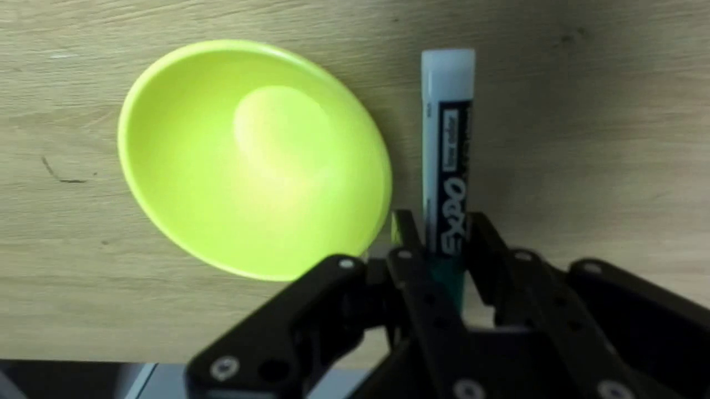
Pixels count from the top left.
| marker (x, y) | (447, 166) |
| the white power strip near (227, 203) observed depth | No white power strip in this image |
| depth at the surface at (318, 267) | 4.7 inches |
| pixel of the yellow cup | (249, 160) |
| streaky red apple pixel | No streaky red apple in view |
